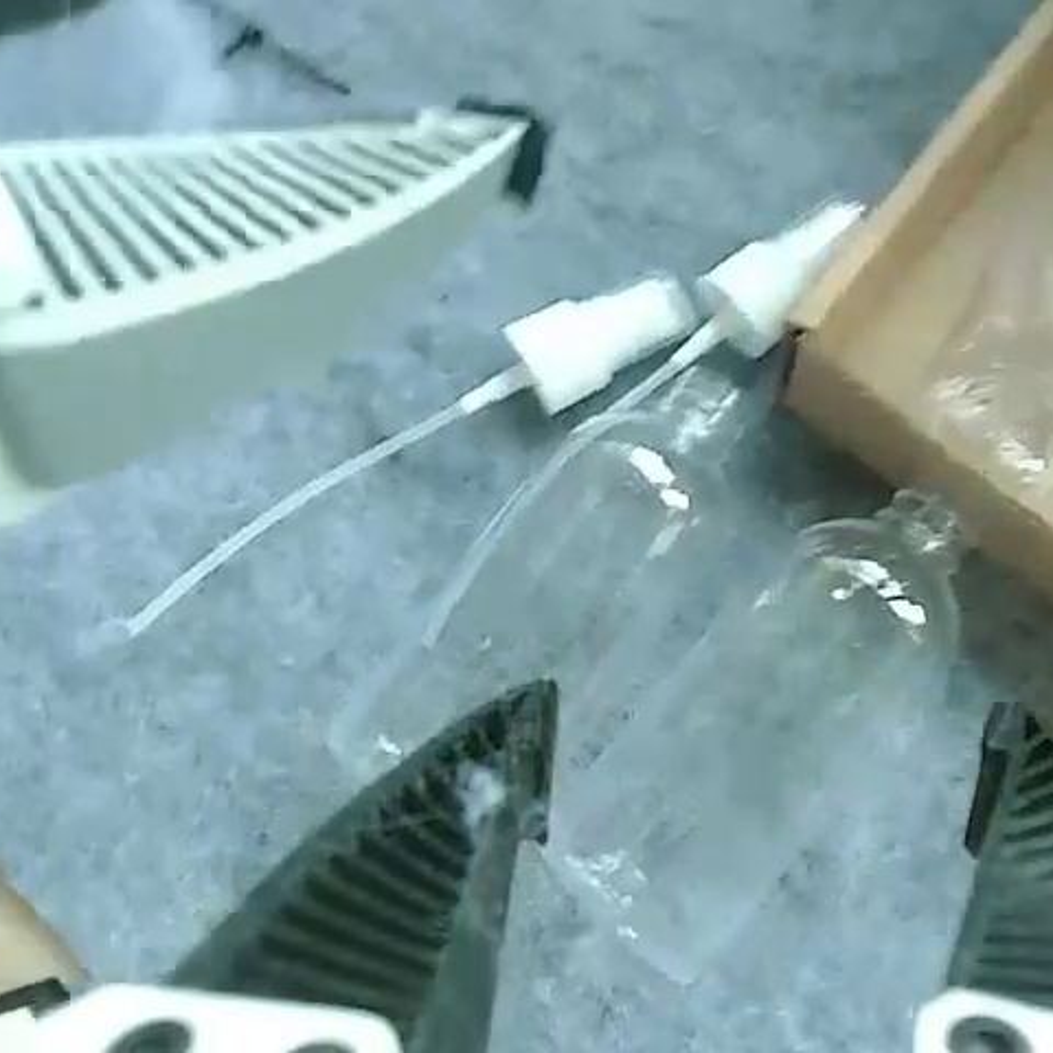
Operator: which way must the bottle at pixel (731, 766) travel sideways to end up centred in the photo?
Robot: left
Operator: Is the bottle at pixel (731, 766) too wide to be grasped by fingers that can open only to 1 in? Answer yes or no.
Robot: Yes
